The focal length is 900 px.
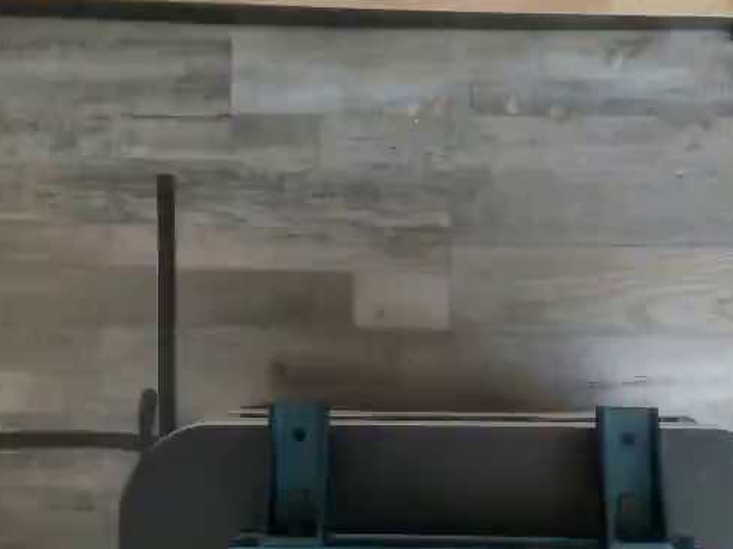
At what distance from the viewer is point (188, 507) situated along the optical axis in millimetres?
663

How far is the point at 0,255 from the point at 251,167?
0.29m

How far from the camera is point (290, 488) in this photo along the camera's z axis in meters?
0.64

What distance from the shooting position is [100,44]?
101.6cm

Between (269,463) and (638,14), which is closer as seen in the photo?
(269,463)

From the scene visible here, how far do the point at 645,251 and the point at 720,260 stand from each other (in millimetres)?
81

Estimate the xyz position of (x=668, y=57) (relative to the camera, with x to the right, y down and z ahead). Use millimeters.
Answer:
(329, -236, 980)

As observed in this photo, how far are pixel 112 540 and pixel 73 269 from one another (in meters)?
0.30

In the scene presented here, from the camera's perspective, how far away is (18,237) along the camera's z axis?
3.329ft

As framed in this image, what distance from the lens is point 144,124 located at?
3.314ft

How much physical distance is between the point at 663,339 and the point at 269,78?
0.52m

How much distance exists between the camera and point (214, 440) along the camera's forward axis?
664 mm

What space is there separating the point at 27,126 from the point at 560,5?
591 mm

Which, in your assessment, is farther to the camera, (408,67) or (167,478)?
(408,67)

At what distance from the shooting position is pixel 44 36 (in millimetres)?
1020

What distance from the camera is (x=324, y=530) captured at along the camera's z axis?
0.63m

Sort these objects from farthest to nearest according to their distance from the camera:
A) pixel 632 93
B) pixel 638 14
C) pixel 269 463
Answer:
pixel 632 93
pixel 638 14
pixel 269 463

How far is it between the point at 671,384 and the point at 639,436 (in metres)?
0.37

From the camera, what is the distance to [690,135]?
97.6cm

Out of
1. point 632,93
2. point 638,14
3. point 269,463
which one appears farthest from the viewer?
point 632,93

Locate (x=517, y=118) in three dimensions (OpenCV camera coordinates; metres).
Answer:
(0.166, -0.171, 0.986)

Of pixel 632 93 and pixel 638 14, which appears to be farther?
pixel 632 93

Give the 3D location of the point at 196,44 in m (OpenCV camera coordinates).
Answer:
(-0.188, -0.255, 1.011)
